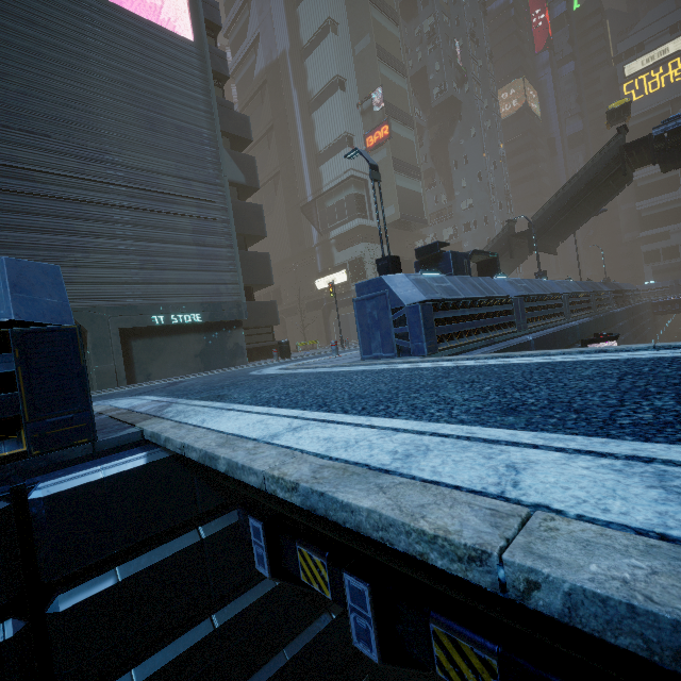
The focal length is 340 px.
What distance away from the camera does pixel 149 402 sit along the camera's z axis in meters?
6.20

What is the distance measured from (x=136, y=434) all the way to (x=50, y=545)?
1.09 meters

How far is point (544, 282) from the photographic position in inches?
607

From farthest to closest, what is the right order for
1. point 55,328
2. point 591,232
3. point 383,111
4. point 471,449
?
point 591,232 > point 383,111 > point 55,328 > point 471,449

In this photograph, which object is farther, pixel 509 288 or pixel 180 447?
pixel 509 288

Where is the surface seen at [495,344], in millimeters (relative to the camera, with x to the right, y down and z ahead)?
(4536, 109, 9977)

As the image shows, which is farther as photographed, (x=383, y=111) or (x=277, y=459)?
(x=383, y=111)

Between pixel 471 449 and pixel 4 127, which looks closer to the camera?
pixel 471 449

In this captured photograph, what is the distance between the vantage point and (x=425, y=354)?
7.54m

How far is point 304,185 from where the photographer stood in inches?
1612

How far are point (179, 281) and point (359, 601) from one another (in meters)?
14.6

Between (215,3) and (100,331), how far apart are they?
2122cm

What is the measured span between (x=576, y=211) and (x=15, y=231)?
28845 mm

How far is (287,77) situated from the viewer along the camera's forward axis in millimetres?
41000

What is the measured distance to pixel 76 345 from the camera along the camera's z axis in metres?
3.34

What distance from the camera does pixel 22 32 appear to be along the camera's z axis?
11.7 metres

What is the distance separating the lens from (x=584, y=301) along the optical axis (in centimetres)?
1928

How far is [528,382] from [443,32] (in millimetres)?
58949

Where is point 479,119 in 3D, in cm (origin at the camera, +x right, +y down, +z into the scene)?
(1871, -2975, 4588)

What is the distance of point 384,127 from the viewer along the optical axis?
3528 cm

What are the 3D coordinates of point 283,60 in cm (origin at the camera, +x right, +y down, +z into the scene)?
(-689, -3394, 4122)

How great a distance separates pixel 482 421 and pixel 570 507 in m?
1.02

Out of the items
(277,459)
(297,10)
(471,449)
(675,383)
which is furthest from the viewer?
(297,10)
